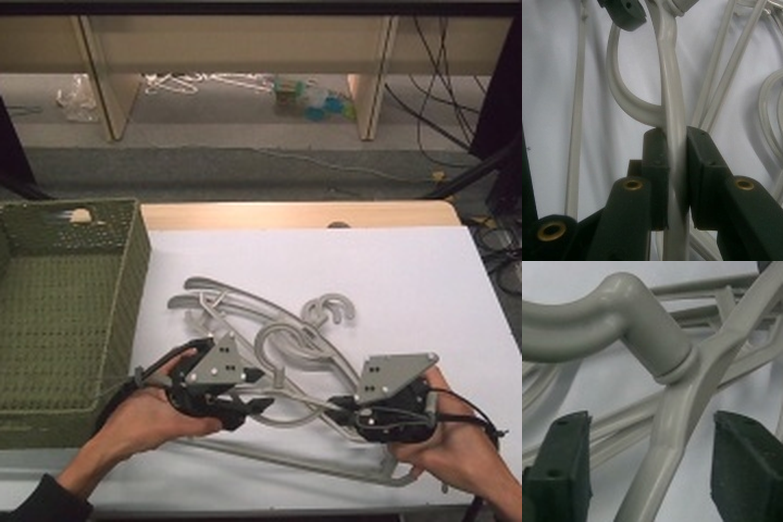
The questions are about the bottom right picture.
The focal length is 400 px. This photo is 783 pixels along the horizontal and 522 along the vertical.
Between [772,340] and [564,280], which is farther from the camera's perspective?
[564,280]

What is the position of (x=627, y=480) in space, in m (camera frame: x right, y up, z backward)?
(-0.014, -0.049, -0.214)

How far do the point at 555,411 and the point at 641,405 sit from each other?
0.05 metres

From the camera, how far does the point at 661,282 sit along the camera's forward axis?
1.019 feet

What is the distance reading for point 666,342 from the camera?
0.286 ft

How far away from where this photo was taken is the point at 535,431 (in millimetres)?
232

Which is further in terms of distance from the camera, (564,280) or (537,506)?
(564,280)

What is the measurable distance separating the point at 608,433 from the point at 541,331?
0.15 metres

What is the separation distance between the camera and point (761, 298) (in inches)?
4.71

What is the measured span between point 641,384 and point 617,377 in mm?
17

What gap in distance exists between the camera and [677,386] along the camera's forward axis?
9.3 cm

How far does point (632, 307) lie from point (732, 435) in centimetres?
3.7

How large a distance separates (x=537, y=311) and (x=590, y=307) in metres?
0.01

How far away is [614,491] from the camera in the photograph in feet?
0.69

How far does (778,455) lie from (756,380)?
0.587ft

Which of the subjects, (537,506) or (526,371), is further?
(526,371)

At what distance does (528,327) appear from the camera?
0.210 feet

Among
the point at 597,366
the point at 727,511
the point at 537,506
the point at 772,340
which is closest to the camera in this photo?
the point at 537,506

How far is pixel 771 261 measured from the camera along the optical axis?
13.9 cm

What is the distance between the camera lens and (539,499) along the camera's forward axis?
70 mm

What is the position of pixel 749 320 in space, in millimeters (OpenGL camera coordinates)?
(28, 21, -120)

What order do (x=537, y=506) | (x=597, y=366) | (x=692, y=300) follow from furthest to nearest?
1. (x=692, y=300)
2. (x=597, y=366)
3. (x=537, y=506)

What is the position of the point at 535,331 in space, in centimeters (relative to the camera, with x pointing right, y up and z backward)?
(-2.0, 1.0, -6.5)
